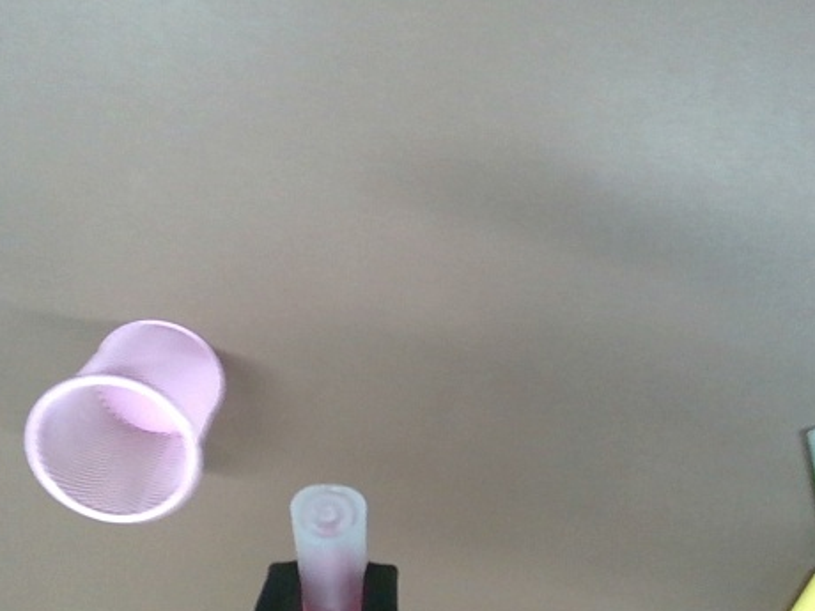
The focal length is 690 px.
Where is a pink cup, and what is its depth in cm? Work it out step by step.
Pixel: (114, 436)
Opposite edges: (94, 518), (148, 321)
Span in pixels = √((148 - 94)² + (518 - 321)²) = 204 px
Physical span ≈ 12.4 cm
Distance = focal length × physical span / span in pixels = 690 × 12.4 / 204 = 41.9 cm
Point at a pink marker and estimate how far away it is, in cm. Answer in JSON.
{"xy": [326, 512], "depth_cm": 13.9}
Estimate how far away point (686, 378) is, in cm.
46.6
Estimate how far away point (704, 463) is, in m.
0.494
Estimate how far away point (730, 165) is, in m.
0.409
